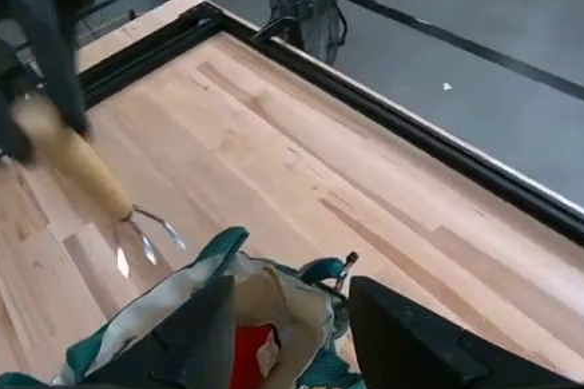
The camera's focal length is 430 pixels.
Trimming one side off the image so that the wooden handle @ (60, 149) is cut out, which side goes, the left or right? left
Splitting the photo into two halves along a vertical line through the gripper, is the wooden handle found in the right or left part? left
